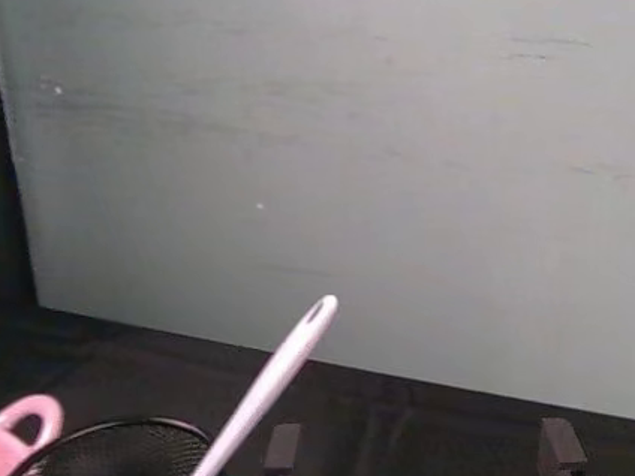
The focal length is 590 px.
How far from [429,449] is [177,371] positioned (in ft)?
0.729

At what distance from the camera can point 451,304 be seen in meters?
0.790

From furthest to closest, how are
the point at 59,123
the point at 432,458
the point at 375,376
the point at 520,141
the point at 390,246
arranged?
the point at 59,123
the point at 390,246
the point at 520,141
the point at 375,376
the point at 432,458

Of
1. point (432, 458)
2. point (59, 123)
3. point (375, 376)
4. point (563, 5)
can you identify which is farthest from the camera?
point (59, 123)

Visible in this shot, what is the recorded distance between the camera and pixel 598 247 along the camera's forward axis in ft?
2.288

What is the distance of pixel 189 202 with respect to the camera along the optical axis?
34.73 inches

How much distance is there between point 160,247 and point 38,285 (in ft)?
0.851

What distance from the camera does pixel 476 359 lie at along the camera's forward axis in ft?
2.634

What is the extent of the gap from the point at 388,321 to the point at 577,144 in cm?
34.8

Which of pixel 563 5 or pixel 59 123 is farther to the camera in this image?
pixel 59 123

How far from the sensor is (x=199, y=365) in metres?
0.521

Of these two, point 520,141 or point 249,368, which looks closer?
point 249,368

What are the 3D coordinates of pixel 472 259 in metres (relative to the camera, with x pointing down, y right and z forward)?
(0.029, 0.204, 0.760)

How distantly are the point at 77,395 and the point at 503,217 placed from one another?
510mm

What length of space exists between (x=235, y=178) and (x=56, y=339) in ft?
1.150

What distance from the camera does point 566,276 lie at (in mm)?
722

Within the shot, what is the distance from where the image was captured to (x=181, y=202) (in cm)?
88.6

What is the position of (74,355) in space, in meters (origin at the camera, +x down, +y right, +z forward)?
(0.102, -0.210, 0.539)

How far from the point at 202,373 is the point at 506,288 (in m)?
0.424

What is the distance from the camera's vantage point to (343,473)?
40.2cm

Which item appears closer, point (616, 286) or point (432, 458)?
point (432, 458)

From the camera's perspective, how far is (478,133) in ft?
2.321

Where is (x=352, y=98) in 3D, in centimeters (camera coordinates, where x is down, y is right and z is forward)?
(-17.9, 4.6, 75.0)
